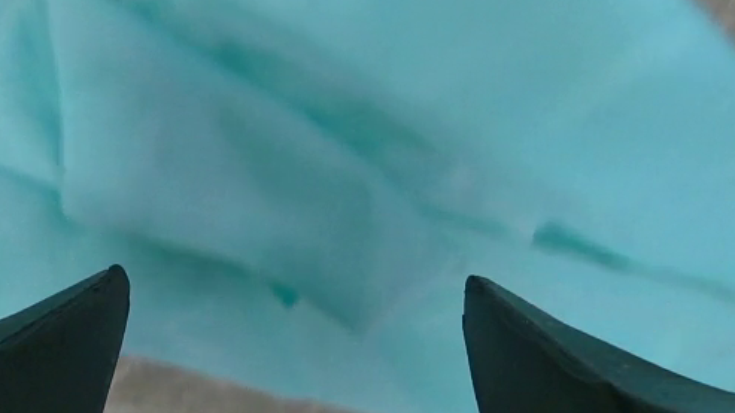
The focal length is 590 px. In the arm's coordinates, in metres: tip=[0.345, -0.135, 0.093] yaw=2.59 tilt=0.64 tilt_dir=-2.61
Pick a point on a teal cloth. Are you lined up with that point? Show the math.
Teal cloth: pixel (310, 90)
Going straight down, the gripper lands at: (234, 201)
Gap right in the image ≈ 0.029 m
Gap up in the image ≈ 0.040 m
Image right, in the arm's axes = (cos(yaw), sin(yaw)) = (cos(2.59), sin(2.59)) = (-0.852, 0.524)
Image up, in the arm's axes = (-sin(yaw), cos(yaw)) = (-0.524, -0.852)
Move = gap right × image right + gap up × image up = 0.029 × (-0.852, 0.524) + 0.040 × (-0.524, -0.852) = (-0.046, -0.019) m
Goal = tip + move = (0.345, -0.135) + (-0.046, -0.019) = (0.299, -0.154) m
Length of the move = √((-0.046)² + (-0.019)²) = 0.050 m
Lined up (within 0.02 m)? 0.050 ≥ 0.02, so no
